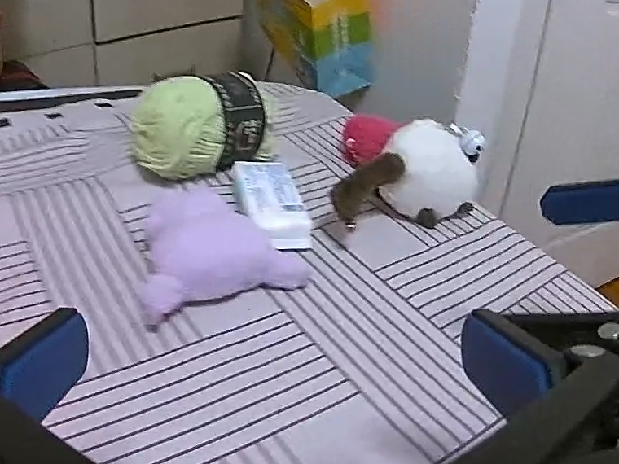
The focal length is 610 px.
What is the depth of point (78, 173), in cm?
48.0
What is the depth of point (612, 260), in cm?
130.5
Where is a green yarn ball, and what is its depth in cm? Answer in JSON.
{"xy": [177, 124], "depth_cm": 43.5}
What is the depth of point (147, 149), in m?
0.450
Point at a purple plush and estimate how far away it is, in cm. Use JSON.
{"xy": [204, 249], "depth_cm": 35.5}
